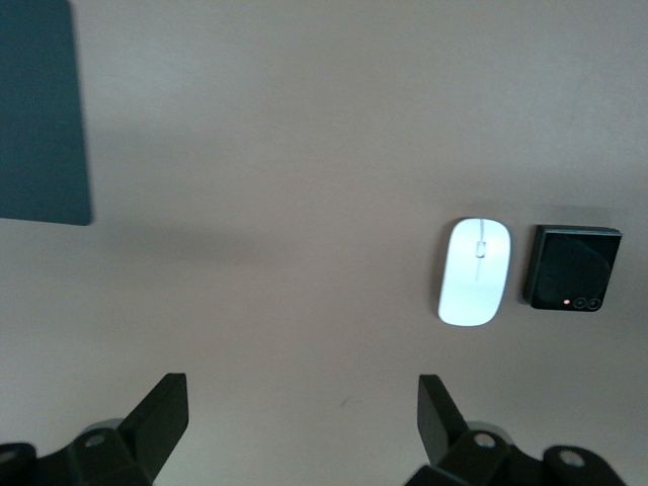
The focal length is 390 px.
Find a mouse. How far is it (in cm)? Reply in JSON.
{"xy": [478, 258], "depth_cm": 36.6}
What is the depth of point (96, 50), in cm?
35.0
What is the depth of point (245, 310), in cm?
41.9
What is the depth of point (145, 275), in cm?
41.3
